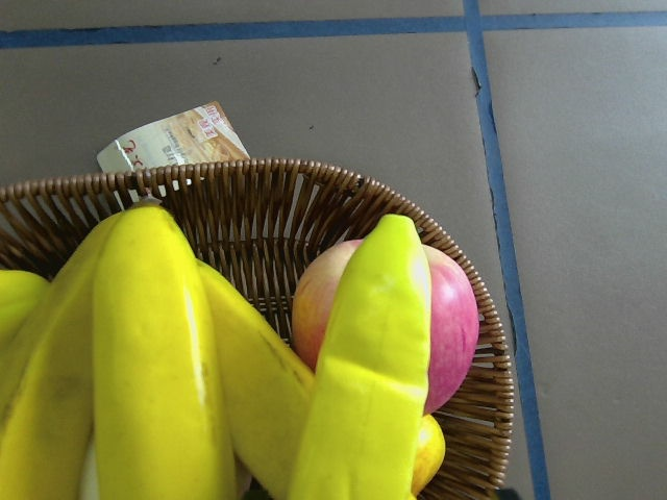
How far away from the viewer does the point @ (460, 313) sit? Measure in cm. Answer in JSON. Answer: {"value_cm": 19.3}
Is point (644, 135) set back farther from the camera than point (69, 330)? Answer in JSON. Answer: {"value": true}
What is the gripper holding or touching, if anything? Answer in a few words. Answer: No gripper is clearly visible.
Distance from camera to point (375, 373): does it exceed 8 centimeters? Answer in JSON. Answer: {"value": true}
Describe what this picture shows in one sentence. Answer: A brown woven basket holding yellow bananas and a pink and yellow round fruit sits on a grey tiled floor with blue lines, with a printed tag at its far edge.
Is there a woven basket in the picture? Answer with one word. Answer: Yes
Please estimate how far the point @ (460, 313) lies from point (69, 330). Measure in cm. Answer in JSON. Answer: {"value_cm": 14.5}
